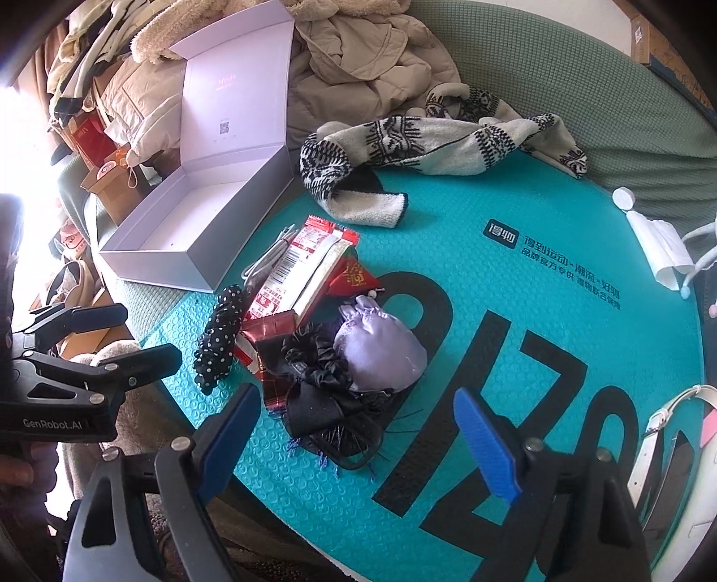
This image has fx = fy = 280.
The range from the camera to the spot at <315, 136> is 306mm.
The range from the camera to the spot at <168, 122> is 318mm.
The distance between the camera and the spot at <222, 178> comes out to 392mm.
distance from the spot at <549, 142> to the spot at <248, 351> is roughly 603mm
A string stretched from the spot at <170, 285> to the spot at <222, 178> would measure 231mm.
Straight-line distance, the spot at <200, 114> to the spot at <315, 136>: 237mm.
The camera sees the spot at <248, 351> at a depth of 217mm.
The z-distance from the camera to the spot at <200, 114> is 324mm.
